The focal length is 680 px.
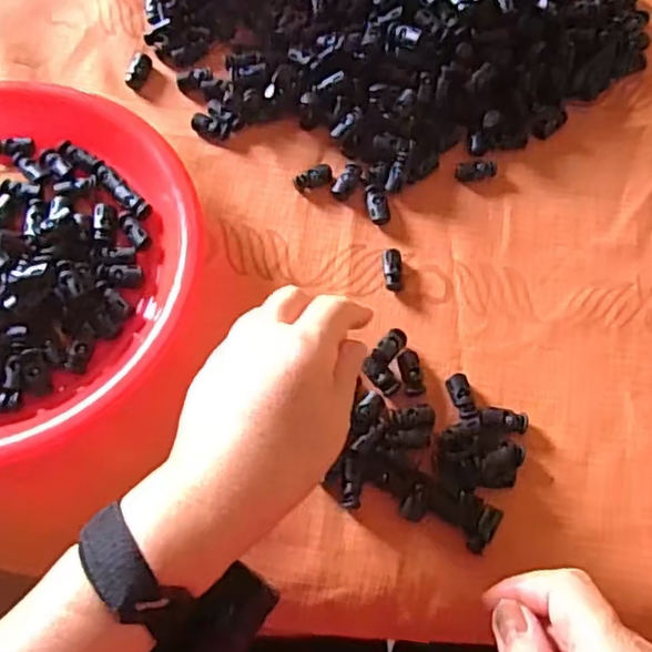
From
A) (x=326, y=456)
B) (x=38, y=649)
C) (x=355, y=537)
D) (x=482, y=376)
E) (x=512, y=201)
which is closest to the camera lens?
(x=38, y=649)

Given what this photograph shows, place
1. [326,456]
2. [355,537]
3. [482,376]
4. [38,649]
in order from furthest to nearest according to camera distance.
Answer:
[482,376] → [355,537] → [326,456] → [38,649]

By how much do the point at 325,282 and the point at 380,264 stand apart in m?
0.039

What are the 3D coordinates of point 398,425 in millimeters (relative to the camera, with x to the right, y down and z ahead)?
(43, 59, 405)

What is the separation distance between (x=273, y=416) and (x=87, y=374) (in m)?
0.155

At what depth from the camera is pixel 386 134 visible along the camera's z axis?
47.6 centimetres

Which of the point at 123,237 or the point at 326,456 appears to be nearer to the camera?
the point at 326,456

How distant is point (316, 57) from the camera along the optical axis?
0.489m

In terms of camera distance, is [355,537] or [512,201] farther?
[512,201]

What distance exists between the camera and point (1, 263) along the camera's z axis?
1.356 ft

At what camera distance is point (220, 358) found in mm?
347

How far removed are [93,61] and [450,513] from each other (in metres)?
0.413

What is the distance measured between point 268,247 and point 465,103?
0.566 ft

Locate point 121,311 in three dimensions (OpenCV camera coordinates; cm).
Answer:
(-12.5, -0.9, 41.8)

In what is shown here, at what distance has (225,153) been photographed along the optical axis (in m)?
0.489

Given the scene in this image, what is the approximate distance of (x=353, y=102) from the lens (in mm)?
483

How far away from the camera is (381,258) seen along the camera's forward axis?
0.456m

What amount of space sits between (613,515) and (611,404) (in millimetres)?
67

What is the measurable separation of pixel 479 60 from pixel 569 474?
28.6 centimetres

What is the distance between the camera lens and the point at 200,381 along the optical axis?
0.344 m

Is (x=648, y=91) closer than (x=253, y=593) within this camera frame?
No

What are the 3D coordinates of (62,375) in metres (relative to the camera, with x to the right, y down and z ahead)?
(-0.154, 0.029, 0.401)

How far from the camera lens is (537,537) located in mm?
391
